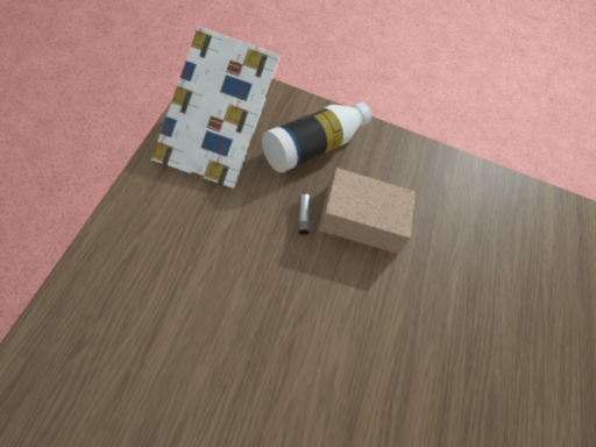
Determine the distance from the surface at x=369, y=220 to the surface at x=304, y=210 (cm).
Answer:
7.7
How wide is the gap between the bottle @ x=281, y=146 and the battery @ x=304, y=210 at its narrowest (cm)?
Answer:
3.5
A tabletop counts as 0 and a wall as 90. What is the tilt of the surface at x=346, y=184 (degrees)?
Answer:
0
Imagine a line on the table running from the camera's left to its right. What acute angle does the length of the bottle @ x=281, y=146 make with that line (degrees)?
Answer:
36
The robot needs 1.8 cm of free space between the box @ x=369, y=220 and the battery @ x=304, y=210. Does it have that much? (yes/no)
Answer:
No.
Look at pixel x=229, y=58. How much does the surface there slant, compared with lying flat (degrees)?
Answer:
34
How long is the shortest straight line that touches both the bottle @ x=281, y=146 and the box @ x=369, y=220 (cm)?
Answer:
3.4
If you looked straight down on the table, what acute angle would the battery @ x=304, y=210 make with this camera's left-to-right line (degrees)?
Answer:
89
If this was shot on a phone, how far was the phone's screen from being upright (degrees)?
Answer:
56
